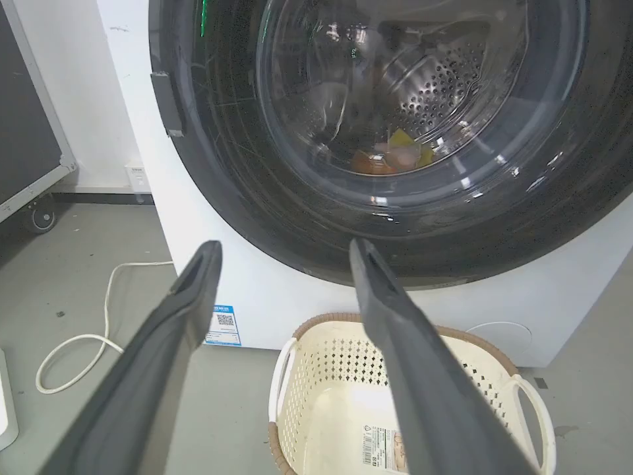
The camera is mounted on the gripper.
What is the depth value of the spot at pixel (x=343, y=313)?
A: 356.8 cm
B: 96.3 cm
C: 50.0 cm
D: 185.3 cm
C
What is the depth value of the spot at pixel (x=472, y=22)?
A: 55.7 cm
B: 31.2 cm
B
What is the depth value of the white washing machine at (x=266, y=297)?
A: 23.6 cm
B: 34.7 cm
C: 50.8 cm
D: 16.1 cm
C
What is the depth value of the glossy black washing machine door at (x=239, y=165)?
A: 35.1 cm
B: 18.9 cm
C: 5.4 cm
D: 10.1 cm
A
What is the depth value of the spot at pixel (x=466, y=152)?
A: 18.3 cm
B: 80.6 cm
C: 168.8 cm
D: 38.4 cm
D
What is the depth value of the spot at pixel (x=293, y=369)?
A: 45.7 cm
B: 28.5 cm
A
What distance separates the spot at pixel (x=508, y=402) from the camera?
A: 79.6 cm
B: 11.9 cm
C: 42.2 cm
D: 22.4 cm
C
